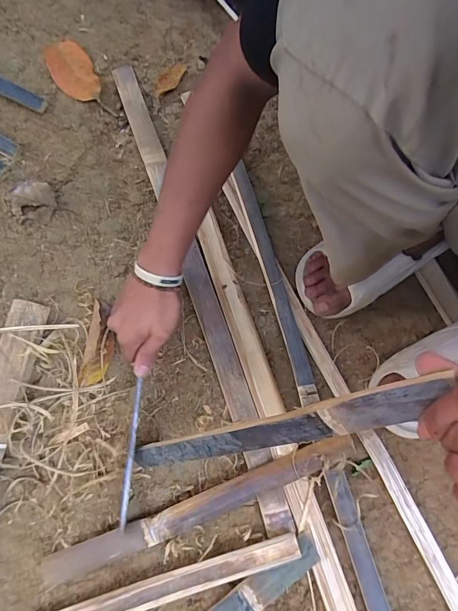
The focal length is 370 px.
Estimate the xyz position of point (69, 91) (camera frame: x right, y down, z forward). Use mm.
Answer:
(-262, -353, 612)

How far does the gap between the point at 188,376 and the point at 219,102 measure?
334mm

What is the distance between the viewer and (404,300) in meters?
0.56

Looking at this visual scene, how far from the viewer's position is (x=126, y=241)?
0.56 m

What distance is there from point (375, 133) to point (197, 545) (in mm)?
482

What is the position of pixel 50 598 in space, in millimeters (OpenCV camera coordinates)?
(-210, 345, 439)

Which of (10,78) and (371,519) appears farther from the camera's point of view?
(10,78)

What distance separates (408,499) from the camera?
18.86 inches

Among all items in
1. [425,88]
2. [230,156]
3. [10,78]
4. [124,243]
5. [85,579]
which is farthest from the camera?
[10,78]

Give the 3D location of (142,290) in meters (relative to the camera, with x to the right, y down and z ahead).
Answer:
(-0.104, -0.018, 0.447)

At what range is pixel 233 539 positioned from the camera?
46.4 cm

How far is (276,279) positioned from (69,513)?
0.40 metres

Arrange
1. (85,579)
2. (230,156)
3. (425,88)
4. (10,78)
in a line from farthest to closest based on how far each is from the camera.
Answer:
(10,78) > (85,579) > (230,156) > (425,88)

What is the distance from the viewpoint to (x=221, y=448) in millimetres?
344

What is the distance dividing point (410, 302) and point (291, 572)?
0.40m

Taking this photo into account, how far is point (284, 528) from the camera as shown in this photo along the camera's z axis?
0.46m

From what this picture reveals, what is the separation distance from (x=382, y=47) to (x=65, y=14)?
71.1 cm

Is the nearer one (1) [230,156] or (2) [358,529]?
(1) [230,156]

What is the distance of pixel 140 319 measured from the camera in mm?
441

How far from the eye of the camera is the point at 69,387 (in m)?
0.50

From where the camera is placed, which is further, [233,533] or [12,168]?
[12,168]

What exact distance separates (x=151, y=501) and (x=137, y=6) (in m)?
0.78

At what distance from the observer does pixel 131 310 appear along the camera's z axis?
1.466 ft
